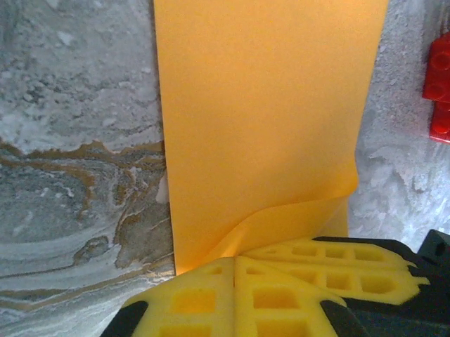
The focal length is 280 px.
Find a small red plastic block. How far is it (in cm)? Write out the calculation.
Location: (436, 87)
Opposite edges: (436, 40), (436, 100)
Apparent size = 100 − 40 = 60 px
Real size ≈ 3.1 cm
Distance = focal length × real size ÷ apparent size = 280 × 3.1 ÷ 60 = 14.5 cm
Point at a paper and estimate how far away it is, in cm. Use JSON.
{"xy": [264, 78], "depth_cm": 8.9}
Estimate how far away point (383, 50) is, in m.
0.120
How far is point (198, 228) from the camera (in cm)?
9.6
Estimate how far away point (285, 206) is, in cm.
11.8
